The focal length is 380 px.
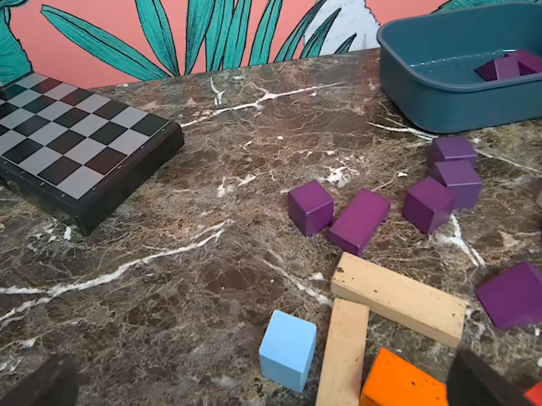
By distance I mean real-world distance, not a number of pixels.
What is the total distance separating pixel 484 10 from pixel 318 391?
482 millimetres

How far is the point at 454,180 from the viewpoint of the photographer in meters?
0.33

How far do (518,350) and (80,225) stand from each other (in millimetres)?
348

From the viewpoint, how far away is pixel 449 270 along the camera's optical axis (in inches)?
12.15

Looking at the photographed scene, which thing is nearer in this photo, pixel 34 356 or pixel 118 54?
pixel 34 356

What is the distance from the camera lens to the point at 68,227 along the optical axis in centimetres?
35.6

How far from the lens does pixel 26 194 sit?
37.4cm

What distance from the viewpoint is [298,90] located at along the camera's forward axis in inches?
19.45

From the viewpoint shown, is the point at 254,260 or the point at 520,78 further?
the point at 520,78

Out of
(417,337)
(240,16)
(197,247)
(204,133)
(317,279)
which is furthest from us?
(240,16)

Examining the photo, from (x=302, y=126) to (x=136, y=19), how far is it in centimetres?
28.7

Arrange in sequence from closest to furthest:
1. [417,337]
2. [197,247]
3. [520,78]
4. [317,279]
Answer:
[417,337]
[317,279]
[197,247]
[520,78]

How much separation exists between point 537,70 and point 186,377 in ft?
1.65

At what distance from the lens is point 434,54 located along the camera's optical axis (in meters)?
0.50

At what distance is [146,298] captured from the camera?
0.30 meters

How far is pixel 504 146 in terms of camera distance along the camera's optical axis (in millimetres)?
400

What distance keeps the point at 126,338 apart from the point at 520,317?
0.899ft

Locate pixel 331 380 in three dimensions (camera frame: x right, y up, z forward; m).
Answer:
(0.036, -0.100, 0.247)

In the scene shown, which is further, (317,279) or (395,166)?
(395,166)

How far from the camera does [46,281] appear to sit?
0.32 meters

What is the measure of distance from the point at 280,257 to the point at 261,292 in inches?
1.35

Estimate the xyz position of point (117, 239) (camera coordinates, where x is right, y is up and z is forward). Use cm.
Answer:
(-13.9, -2.9, 34.4)

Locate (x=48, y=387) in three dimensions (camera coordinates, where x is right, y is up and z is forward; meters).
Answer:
(-0.049, -0.037, 0.086)
